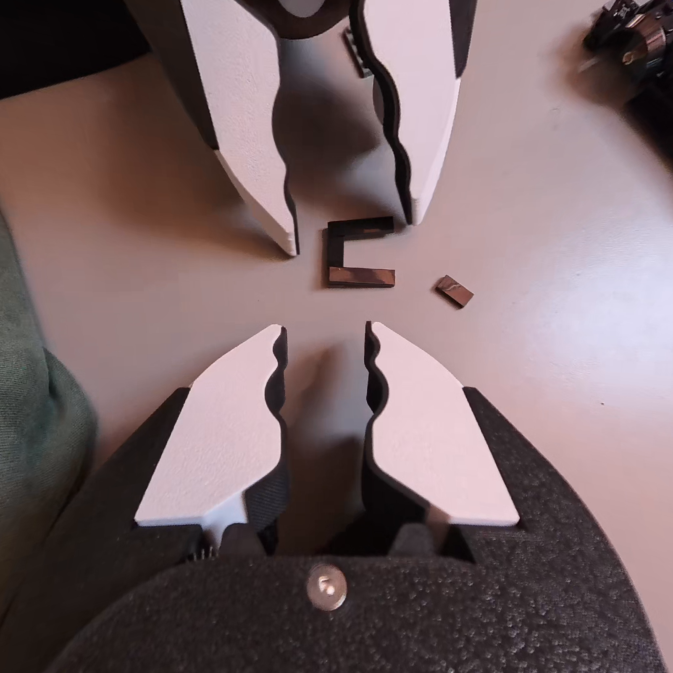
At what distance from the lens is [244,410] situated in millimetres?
85

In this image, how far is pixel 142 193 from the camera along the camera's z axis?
18.6 centimetres

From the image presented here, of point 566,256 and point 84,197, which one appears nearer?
point 566,256

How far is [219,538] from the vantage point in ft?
0.204

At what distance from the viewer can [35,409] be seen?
0.135 m

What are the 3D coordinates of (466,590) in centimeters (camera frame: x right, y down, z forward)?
(1.9, 3.7, 4.8)

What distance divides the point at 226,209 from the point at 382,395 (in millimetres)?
141

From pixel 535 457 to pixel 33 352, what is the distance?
0.633ft

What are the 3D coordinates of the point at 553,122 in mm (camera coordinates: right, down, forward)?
(108, -106, 178)

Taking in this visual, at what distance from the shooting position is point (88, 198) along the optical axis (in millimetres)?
188

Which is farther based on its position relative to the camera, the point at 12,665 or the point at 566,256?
the point at 566,256

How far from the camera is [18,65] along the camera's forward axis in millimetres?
193

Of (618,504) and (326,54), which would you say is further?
(326,54)

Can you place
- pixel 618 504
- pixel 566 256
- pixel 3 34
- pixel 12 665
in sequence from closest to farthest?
pixel 12 665
pixel 618 504
pixel 566 256
pixel 3 34

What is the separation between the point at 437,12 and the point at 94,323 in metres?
0.195

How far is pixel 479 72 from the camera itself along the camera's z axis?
18.6 centimetres

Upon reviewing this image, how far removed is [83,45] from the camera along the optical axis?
19.2 cm

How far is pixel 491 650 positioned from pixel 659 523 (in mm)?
154

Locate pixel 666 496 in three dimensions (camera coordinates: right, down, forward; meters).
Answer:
(0.136, 0.067, 0.142)

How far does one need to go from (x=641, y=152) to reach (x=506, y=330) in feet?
0.361

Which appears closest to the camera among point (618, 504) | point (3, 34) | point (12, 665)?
point (12, 665)

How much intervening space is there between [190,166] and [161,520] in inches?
7.31

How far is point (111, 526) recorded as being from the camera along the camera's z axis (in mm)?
58
